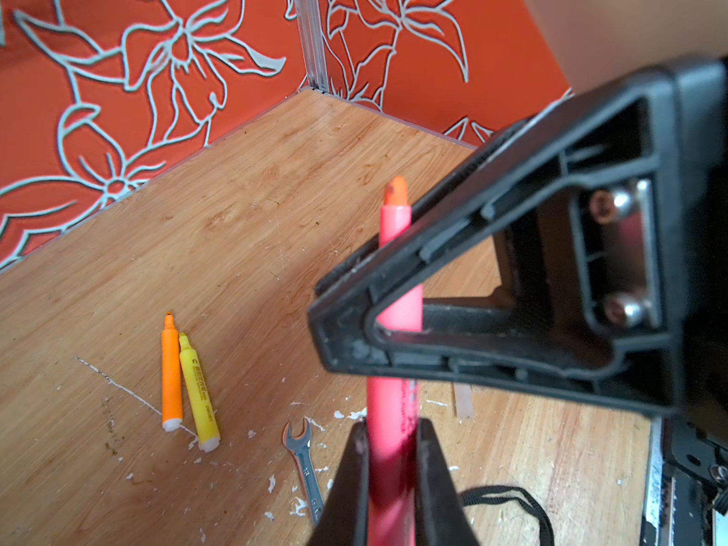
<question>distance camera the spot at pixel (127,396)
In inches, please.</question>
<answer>12.8 inches</answer>
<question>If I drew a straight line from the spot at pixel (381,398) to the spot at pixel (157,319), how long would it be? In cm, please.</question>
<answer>37.4 centimetres</answer>
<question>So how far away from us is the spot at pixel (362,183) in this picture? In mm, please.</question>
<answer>487 millimetres</answer>
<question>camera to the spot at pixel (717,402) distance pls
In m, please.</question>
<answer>0.056 metres</answer>
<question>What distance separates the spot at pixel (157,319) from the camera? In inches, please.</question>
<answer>14.6 inches</answer>
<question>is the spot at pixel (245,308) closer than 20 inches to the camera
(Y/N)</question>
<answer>Y</answer>
